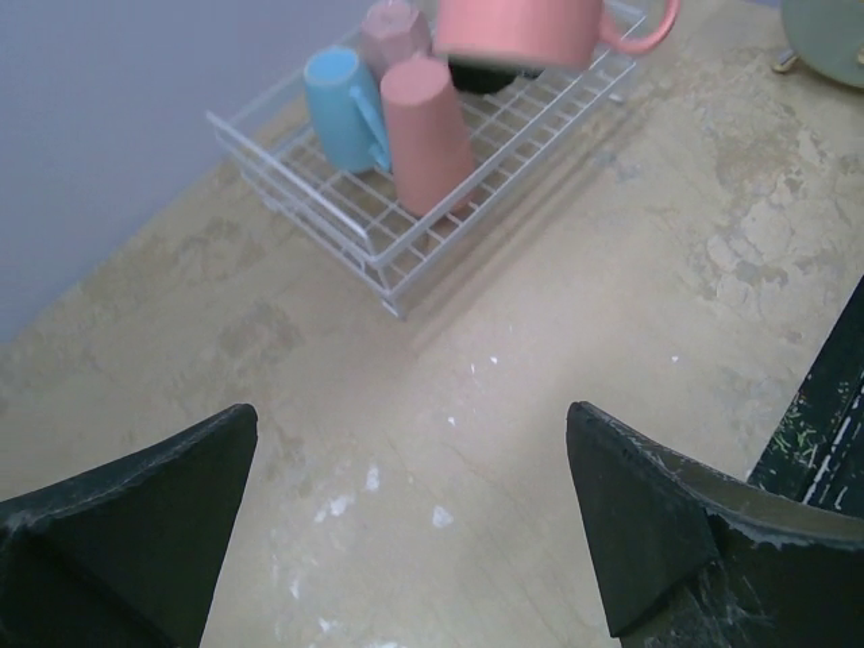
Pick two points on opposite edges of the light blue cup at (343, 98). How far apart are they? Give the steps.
Real size ≈ 12.5 cm
Edges: (334, 47), (356, 172)
Size in pixels = √((356 − 334)² + (172 − 47)²) = 127 px
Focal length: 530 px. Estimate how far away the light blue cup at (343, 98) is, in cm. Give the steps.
Distance from the camera = focal length × real size ÷ size in pixels = 530 × 12.5 ÷ 127 = 52.2 cm
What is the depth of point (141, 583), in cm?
9.1
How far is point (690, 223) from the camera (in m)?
0.546
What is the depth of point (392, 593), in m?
0.420
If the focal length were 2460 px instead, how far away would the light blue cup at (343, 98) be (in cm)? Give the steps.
Distance from the camera = focal length × real size ÷ size in pixels = 2460 × 12.5 ÷ 127 = 242.1 cm
